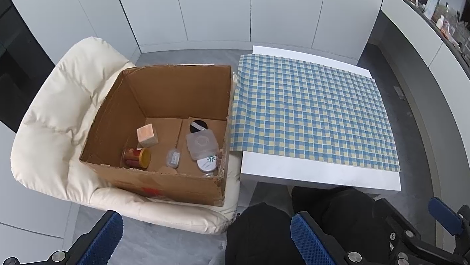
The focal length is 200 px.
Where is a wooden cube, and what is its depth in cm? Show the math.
Pixel: (147, 134)
Edge pixels: (142, 126), (149, 147)
Span in pixels = sqrt((149 - 142)^2 + (147 - 126)^2) = 22 px
Physical span ≈ 6.7 cm
Depth = focal length * physical span / span in pixels = 200 * 6.7 / 22 = 60.9 cm
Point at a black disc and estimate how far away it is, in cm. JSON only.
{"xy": [197, 126], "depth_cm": 59.5}
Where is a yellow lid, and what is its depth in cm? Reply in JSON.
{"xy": [146, 158], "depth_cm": 56.2}
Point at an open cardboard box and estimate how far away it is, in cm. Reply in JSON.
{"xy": [171, 86], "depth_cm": 52.3}
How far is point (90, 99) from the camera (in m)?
0.550
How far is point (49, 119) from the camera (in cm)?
41.9
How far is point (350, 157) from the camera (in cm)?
48.9
